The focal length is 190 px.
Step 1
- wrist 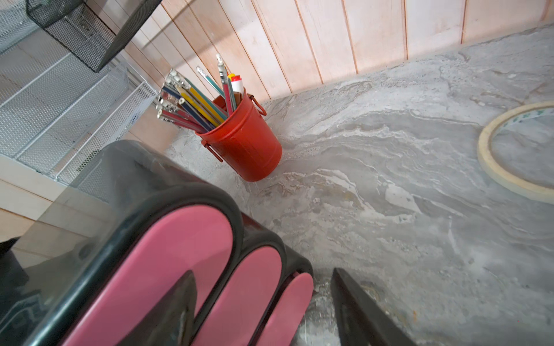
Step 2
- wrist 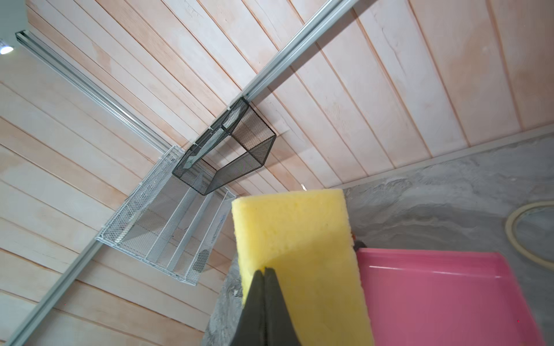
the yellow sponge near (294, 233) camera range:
101 millimetres
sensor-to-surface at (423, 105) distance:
399 millimetres
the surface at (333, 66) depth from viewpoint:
413 millimetres
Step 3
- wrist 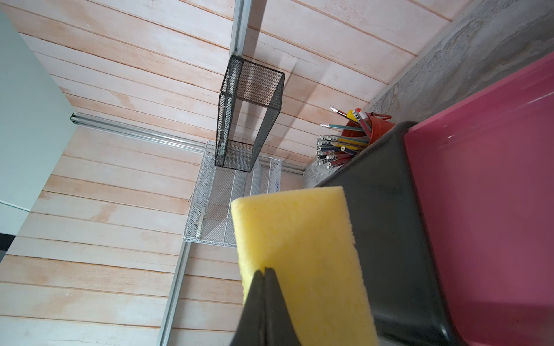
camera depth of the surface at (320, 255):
104 millimetres
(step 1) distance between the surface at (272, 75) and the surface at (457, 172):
389 millimetres
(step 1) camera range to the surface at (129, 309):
76 millimetres
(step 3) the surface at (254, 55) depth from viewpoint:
497 millimetres
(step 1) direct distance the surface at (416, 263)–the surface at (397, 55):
318 millimetres
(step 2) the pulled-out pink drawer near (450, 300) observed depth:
209 millimetres
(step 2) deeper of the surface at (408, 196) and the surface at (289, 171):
the surface at (289, 171)
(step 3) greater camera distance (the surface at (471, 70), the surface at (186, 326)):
the surface at (186, 326)
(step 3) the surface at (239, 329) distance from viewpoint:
61 millimetres
